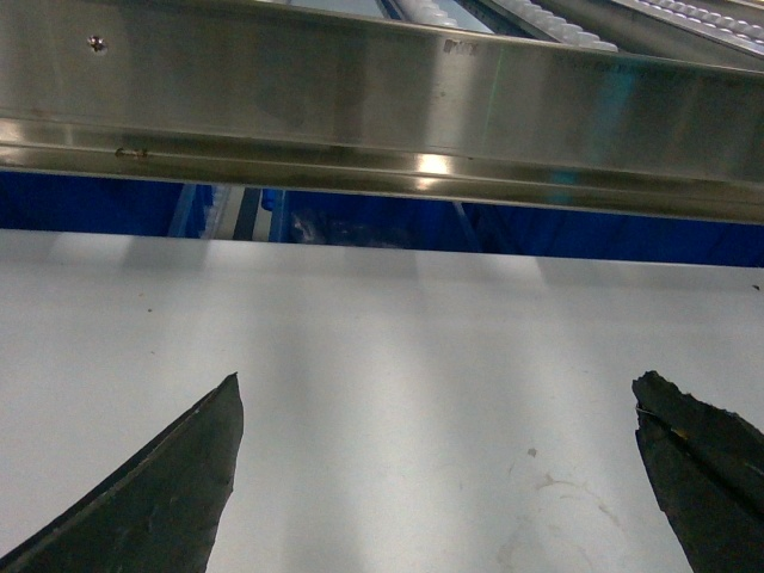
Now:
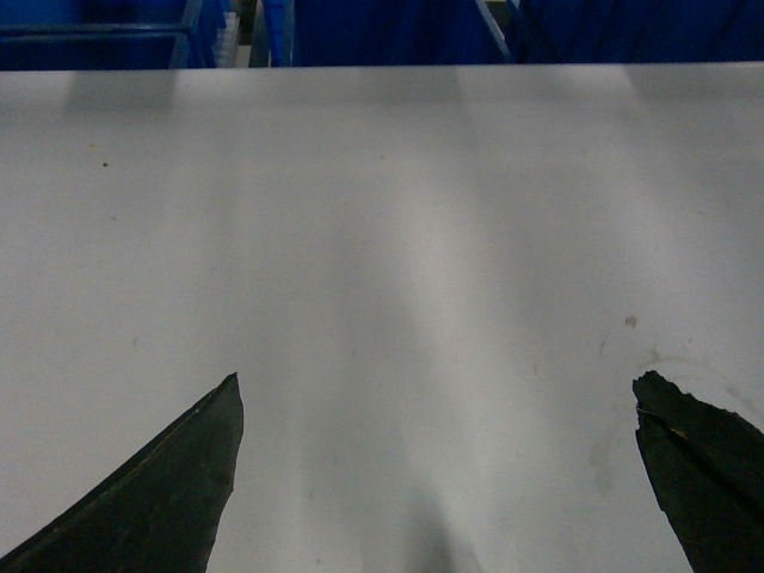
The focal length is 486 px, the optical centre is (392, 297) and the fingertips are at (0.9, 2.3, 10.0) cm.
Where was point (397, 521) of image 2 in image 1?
out of view
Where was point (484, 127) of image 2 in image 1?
[433, 298]
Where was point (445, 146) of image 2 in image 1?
[403, 311]
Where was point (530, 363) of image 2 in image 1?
[456, 481]
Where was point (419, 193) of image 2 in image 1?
[380, 346]
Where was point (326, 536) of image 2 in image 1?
out of view
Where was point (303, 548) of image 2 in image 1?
out of view
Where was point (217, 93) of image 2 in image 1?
[237, 259]
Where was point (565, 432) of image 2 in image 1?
[479, 536]
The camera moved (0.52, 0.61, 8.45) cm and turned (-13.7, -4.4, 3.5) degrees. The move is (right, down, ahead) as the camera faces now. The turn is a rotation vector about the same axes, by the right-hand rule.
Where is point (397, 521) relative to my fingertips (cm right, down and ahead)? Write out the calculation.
Match in image 1: out of view, so can't triangulate
Depth by eye ≈ 17.1 cm
Right of the camera = (x − centre x) × depth / focal length = (397 − 392) × 17.1 / 486 = 0.2 cm
Down from the camera = (y − centre y) × depth / focal length = (521 − 297) × 17.1 / 486 = 7.9 cm
From the fingertips = (right, down, depth) − fingertips = (0.2, 7.9, 17.1) − (0.9, 2.3, 10.0) = (-0.7, 5.6, 7.1) cm
Would closing now pinch that exact spot? no
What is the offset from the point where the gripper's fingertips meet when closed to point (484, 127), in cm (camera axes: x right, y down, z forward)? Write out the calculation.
Match in image 1: (433, 298)
Lens distortion: small
With the camera's turn undone = (433, 298) rotated by (13.7, 4.4, -3.5) degrees = (469, 175)
Shift in y = 175 − 127 = 48 px
Pixels from centre = 175 − 297 = -122 px
Depth = (focal length × move down − pixels from centre × move ahead) / shift = (486 × 0.61 − (-122) × 8.45) / 48 = (296.46 − (-1030.9)) / 48 = 1327.36 / 48 = 27.7 cm
Right of the camera = (x − centre x) × depth / focal length = (484 − 392) × 27.7 / 486 = 5.2 cm
Down from the camera = (y − centre y) × depth / focal length = (127 − 297) × 27.7 / 486 = -9.7 cm
From the fingertips = (right, down, depth) − fingertips = (5.2, -9.7, 27.7) − (0.9, 2.3, 10.0) = (4.3, -12.0, 17.7) cm
Would closing now pinch that exact spot? no
